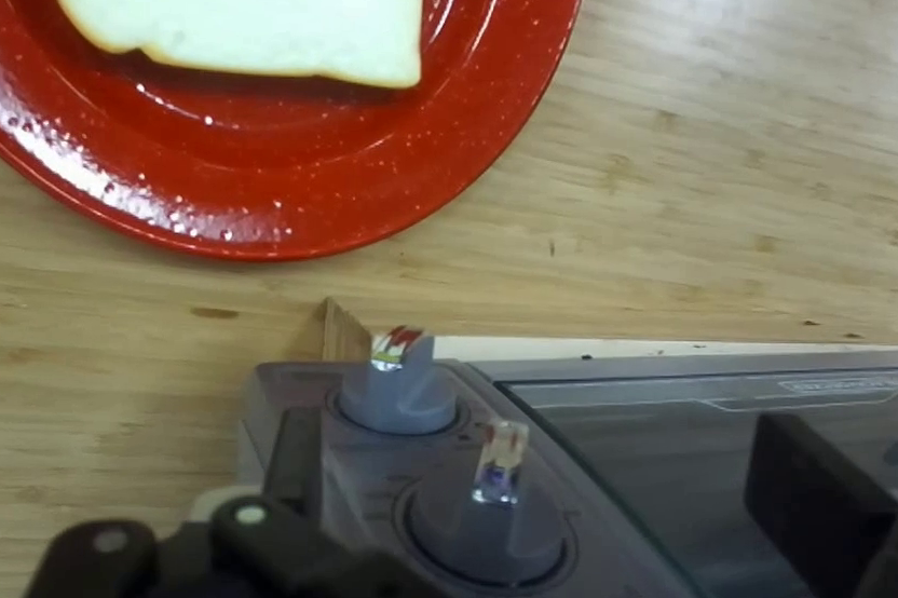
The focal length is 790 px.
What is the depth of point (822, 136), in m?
0.399
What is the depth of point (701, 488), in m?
0.219
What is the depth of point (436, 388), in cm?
23.0
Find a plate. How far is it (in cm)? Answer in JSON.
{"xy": [228, 164], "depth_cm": 29.8}
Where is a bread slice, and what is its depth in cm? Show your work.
Location: (295, 13)
Endpoints: (70, 18), (421, 18)
Size in the image = 421 - 70 = 351 px
Physical size ≈ 12.3 cm
Distance = focal length · physical size / size in the image = 790 · 12.3 / 351 = 27.7 cm
